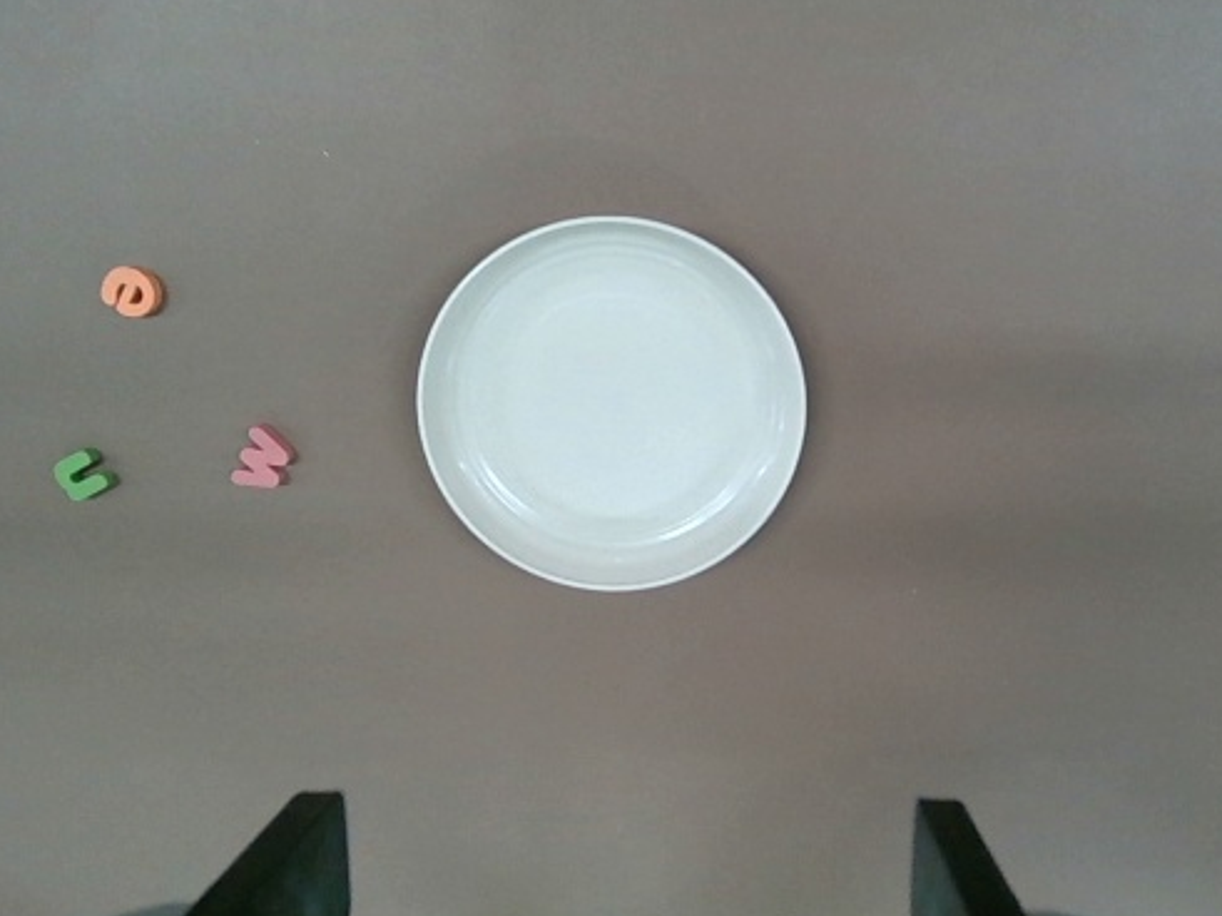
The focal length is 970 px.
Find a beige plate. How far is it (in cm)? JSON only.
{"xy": [611, 404], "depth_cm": 51.5}
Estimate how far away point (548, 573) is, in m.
0.525
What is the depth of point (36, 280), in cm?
48.9
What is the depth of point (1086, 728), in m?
0.590
